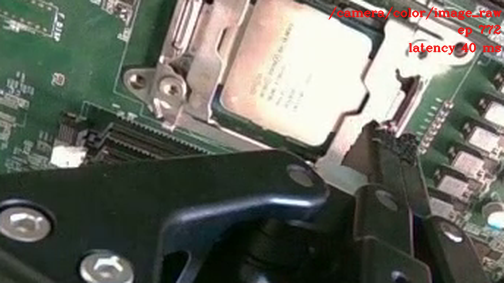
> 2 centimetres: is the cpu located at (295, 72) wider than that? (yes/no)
Yes
